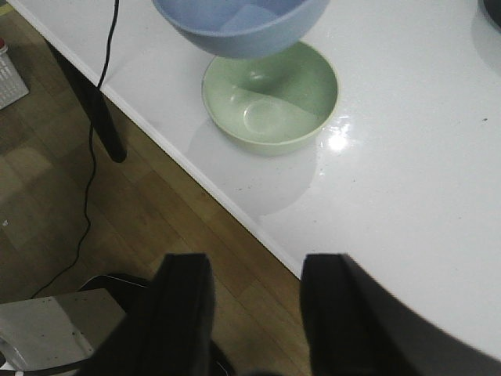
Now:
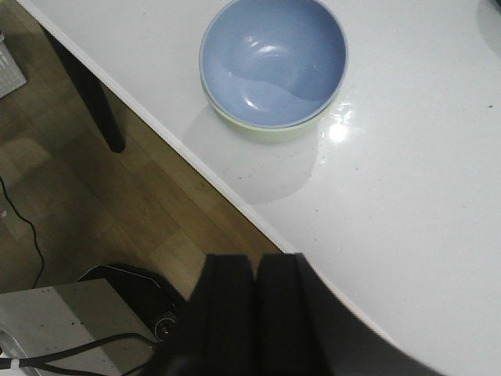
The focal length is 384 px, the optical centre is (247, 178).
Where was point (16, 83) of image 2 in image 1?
[18, 93]
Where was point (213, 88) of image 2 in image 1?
[213, 102]
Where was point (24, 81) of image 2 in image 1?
[27, 92]
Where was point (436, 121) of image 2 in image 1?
[432, 134]
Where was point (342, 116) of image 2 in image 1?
[340, 128]
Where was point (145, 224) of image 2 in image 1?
[145, 233]
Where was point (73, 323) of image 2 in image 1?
[73, 333]
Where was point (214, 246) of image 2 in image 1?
[213, 256]
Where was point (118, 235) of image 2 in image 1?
[118, 244]
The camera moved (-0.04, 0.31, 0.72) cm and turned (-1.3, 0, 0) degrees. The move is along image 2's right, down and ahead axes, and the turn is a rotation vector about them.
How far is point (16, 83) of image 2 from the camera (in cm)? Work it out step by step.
Same point in image 1: (18, 93)
Lens distortion: small
Without the rotation = (18, 93) rotated by (1.3, 0, 0) degrees = (17, 84)
Disparity in x = 17 − 16 = 1 px, too small to triangulate
Depth ≈ 129.9 cm
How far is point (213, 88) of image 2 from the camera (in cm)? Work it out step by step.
Same point in image 1: (213, 102)
Lens distortion: small
Without the rotation = (213, 102) rotated by (1.3, 0, 0) degrees = (213, 93)
Disparity in y = 93 − 88 = 5 px, too small to triangulate
Depth ≈ 36.8 cm
